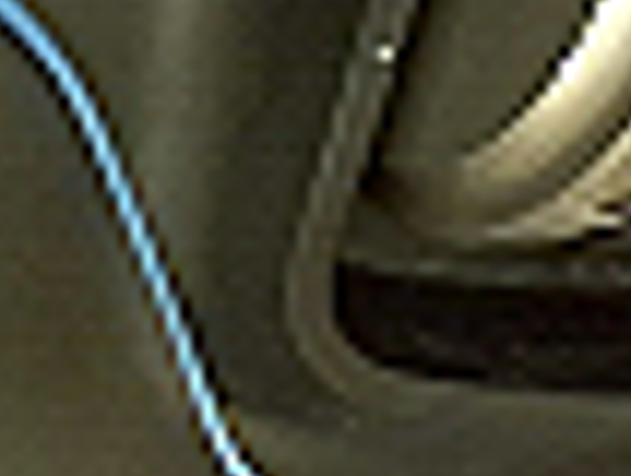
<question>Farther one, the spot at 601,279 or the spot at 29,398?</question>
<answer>The spot at 601,279</answer>
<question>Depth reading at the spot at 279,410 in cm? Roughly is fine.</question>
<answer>28 centimetres</answer>
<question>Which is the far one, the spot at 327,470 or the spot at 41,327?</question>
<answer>The spot at 327,470</answer>
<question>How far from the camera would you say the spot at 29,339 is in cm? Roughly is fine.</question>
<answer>24 centimetres</answer>
